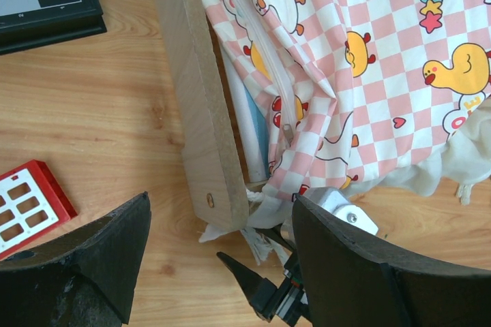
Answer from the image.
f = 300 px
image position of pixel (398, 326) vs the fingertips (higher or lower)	lower
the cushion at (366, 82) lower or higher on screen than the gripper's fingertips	higher
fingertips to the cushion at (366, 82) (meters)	0.17
